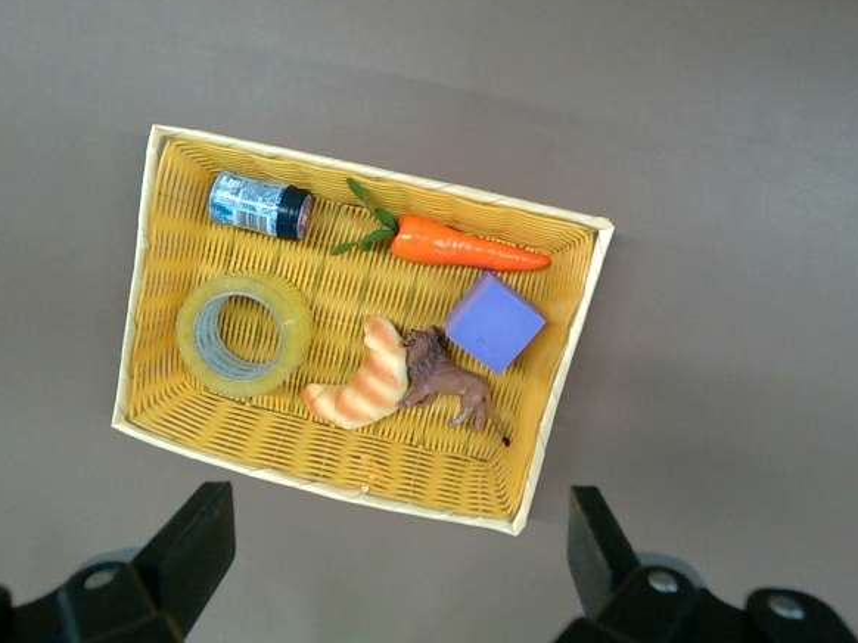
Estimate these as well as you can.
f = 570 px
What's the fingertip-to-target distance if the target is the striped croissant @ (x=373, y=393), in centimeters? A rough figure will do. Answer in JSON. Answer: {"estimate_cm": 37}
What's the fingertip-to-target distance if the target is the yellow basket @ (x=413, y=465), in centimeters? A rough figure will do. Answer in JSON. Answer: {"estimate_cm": 40}
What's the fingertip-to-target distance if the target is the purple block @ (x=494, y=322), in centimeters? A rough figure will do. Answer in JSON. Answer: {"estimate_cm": 33}
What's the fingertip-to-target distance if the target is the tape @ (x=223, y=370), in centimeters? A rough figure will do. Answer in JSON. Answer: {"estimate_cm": 41}
